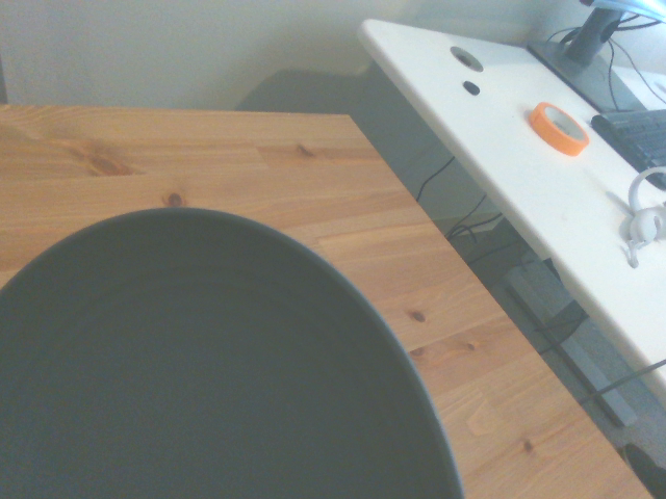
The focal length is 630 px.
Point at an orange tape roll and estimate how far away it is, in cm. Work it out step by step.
Location: (556, 127)
Endpoints: (535, 107), (580, 151)
Size in the image = sqrt((580 - 535)^2 + (151 - 107)^2) = 63 px
Real size: about 10.6 cm
Depth = focal length * real size / size in the image = 630 * 10.6 / 63 = 106.0 cm
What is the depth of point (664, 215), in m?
0.988
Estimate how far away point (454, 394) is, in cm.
55.0
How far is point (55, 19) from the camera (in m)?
0.826
